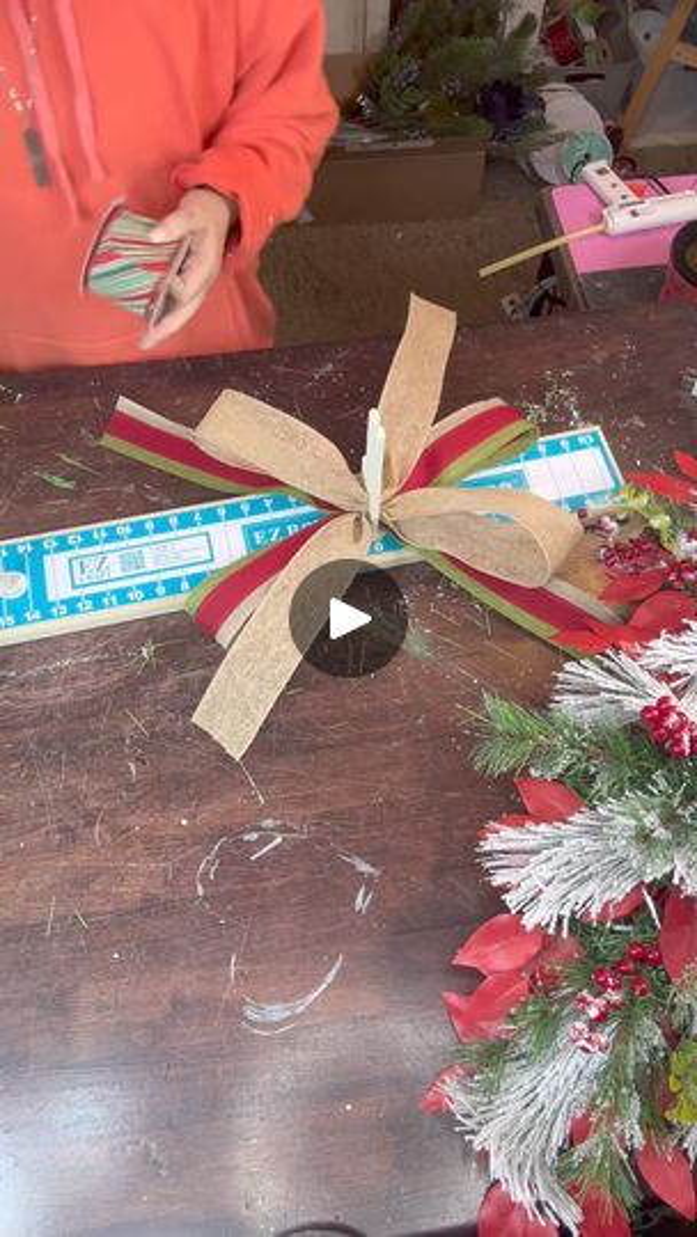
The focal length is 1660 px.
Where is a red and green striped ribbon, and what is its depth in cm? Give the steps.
Position in the image: (271, 560)
Endpoints: (102, 440), (578, 592)
Span in the image = sqrt((578 - 102)^2 + (592 - 440)^2) = 500 px
Actual span: about 50.0 cm
Distance = focal length * actual span / span in the image = 1660 * 50.0 / 500 = 166.0 cm
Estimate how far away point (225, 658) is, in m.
1.56
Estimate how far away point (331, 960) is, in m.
1.47
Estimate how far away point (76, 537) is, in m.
1.64
